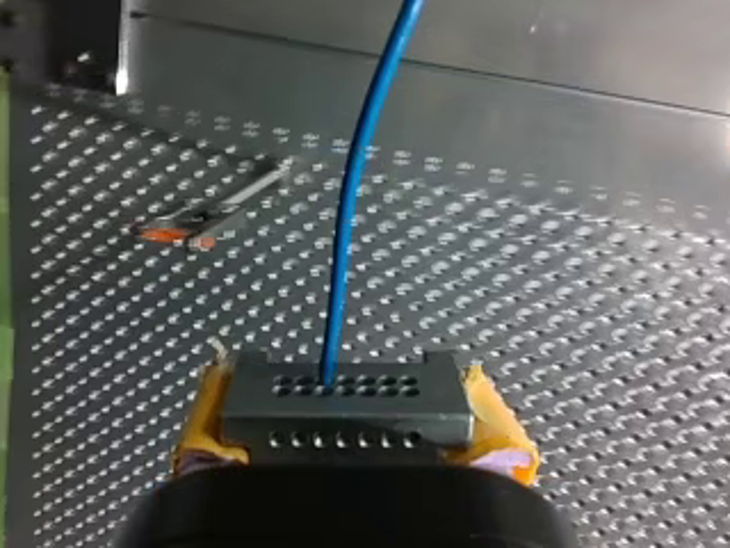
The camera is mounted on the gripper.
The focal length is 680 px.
**Between the point at (589,375) and the orange-tipped clip located at (181,234), how far is it?
A: 28.9 centimetres B: 60.4 centimetres C: 262.7 centimetres D: 125.9 centimetres**
A: 28.9 centimetres

**Find the depth of the point at (5,33).
A: 179.6 centimetres B: 45.0 centimetres C: 89.9 centimetres D: 358.7 centimetres**
B: 45.0 centimetres

**Could you tell me how far apart the point at (5,33) and the point at (553,46) really are?
A: 95.2 centimetres B: 21.1 centimetres C: 34.8 centimetres D: 57.6 centimetres**
C: 34.8 centimetres

**How far is the point at (557,229) to the point at (195,170)?
A: 23.8 centimetres B: 35.8 centimetres C: 10.5 centimetres D: 15.8 centimetres**
A: 23.8 centimetres

**How long would a straight line from the point at (434,26) to the point at (140,256) be?
A: 109.1 centimetres B: 25.2 centimetres C: 226.7 centimetres D: 52.5 centimetres**
B: 25.2 centimetres

**depth from camera for the orange-tipped clip located at (181,234)
A: 105.5 centimetres B: 69.7 centimetres C: 30.3 centimetres D: 46.0 centimetres**
C: 30.3 centimetres

